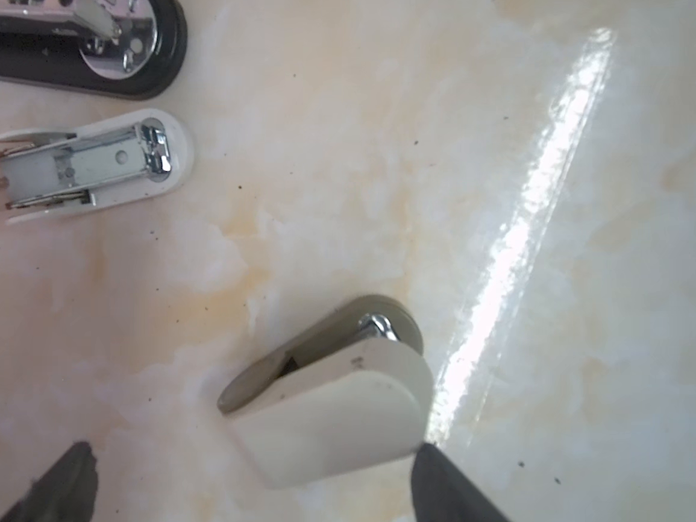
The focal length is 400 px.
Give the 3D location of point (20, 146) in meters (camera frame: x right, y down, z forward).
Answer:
(-0.105, -0.034, 0.108)

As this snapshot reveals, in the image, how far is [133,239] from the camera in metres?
0.135

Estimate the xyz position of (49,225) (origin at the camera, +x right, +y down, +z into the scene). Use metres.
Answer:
(-0.114, -0.012, 0.133)

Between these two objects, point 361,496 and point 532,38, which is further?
point 361,496

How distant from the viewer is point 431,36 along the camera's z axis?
0.128 m

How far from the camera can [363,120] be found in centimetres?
13.2

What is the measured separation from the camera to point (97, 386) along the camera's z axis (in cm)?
14.4

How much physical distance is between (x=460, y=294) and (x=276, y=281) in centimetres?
5.9

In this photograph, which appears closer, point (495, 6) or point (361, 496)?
point (495, 6)

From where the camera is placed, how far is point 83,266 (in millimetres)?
136

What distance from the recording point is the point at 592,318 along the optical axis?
0.144 m

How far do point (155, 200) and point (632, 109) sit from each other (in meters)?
0.147

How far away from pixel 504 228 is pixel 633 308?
0.042 meters

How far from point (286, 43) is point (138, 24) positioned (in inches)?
1.88

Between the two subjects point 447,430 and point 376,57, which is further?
point 447,430

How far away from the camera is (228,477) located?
152mm

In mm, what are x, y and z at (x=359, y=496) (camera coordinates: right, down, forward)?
(2, 78, 154)

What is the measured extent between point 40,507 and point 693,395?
17.4 cm

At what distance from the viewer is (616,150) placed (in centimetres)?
13.6

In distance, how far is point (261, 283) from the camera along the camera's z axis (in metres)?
0.139

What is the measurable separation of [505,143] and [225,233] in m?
0.092
